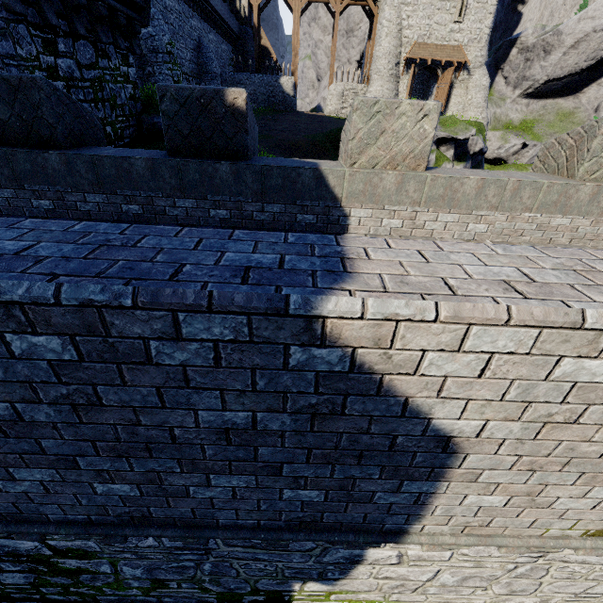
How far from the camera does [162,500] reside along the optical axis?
252cm

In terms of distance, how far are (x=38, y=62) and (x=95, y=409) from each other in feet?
28.5

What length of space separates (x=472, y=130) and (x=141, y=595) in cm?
2897

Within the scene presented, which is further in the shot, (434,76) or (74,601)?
(434,76)

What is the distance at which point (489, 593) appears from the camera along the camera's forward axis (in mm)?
5207

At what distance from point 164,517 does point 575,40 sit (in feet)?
153

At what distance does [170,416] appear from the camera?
1938mm

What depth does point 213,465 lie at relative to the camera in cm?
224

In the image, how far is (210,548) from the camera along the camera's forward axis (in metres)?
4.25

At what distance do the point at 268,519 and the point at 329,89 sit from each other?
38652 millimetres

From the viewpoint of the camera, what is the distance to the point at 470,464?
2.21 meters

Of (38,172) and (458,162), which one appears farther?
(458,162)

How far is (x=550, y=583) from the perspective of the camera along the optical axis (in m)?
4.95

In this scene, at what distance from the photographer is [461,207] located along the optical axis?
5.16 metres

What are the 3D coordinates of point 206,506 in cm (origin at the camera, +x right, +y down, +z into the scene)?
(-81, 175, 257)

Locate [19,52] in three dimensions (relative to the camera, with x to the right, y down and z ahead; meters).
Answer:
(-5.71, -5.05, 6.11)

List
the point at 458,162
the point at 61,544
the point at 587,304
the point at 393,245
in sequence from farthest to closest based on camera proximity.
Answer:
the point at 458,162, the point at 61,544, the point at 393,245, the point at 587,304

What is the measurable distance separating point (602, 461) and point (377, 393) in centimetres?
187

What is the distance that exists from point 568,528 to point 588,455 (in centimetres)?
122

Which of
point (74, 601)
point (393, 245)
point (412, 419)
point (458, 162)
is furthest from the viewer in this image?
point (458, 162)

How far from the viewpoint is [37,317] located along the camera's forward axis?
152 cm

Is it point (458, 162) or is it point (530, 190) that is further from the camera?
point (458, 162)

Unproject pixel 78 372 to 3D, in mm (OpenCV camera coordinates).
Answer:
(-1279, 408, 1730)
